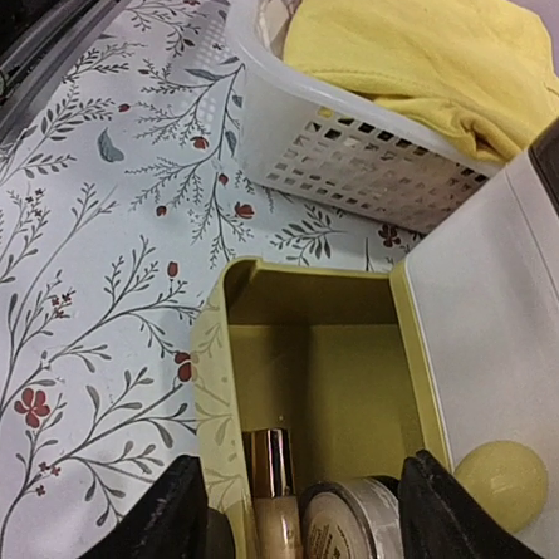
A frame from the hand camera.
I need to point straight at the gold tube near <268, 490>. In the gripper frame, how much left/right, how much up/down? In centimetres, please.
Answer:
1.3 centimetres to the left, then 6.2 centimetres down
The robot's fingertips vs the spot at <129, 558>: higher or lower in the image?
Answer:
higher
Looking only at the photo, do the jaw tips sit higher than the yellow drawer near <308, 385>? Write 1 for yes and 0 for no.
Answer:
0
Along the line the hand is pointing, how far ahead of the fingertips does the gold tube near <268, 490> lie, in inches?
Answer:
1.4 inches
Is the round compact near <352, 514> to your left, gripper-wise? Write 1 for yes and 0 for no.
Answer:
0
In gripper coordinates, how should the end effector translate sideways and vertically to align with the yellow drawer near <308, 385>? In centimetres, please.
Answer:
0.4 centimetres to the right, then 5.5 centimetres down
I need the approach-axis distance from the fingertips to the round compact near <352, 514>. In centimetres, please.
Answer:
1.5 centimetres
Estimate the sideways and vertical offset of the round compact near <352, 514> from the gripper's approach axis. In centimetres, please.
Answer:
1.7 centimetres to the right, then 4.6 centimetres down
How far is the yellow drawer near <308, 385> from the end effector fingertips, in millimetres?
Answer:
108 millimetres
